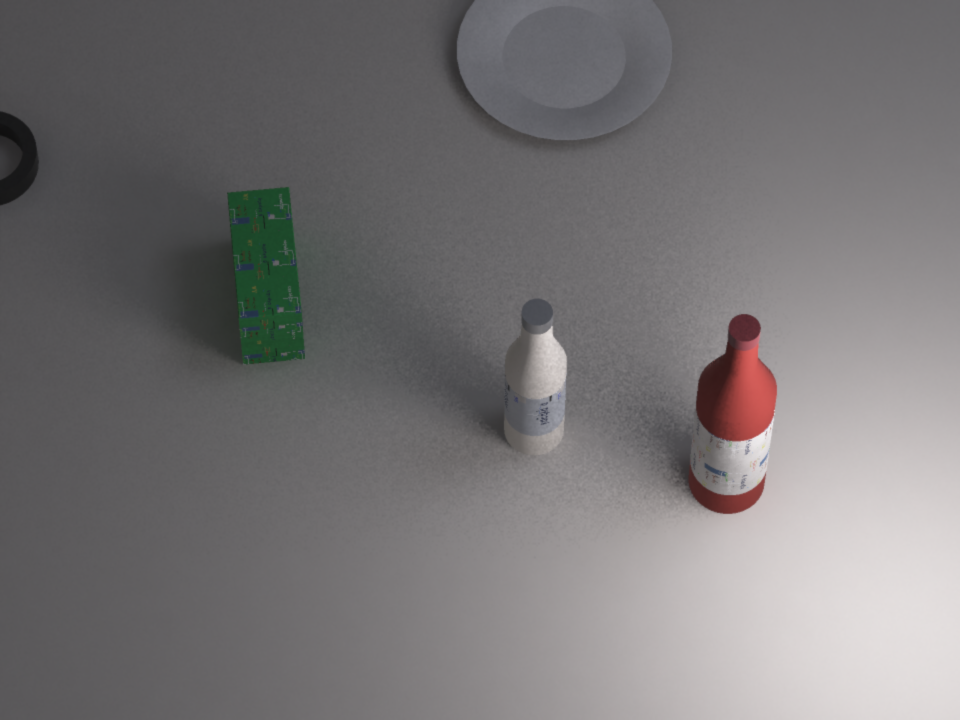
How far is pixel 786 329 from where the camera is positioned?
13.208 ft

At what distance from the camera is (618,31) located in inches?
165.47

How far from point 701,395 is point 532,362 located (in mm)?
169

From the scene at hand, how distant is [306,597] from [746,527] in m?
0.441

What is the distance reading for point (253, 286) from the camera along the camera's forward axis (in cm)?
394.1

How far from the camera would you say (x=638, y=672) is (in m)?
3.834

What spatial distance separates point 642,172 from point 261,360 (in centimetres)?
45.3

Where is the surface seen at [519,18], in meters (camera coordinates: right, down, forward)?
(0.042, -0.364, 4.211)

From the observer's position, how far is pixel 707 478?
3872mm

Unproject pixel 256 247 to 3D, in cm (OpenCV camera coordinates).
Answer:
(-22.4, -11.3, 396.4)

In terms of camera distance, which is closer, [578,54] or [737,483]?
[737,483]

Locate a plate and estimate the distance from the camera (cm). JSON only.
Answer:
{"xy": [564, 63], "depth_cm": 418.3}

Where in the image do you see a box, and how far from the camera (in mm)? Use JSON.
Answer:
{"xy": [266, 275], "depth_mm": 3948}

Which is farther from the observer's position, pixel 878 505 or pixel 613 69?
pixel 613 69

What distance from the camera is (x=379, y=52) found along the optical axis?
4.194m

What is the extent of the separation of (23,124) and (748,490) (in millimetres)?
861

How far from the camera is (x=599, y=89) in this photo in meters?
4.167

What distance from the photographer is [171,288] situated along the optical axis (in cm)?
404.9
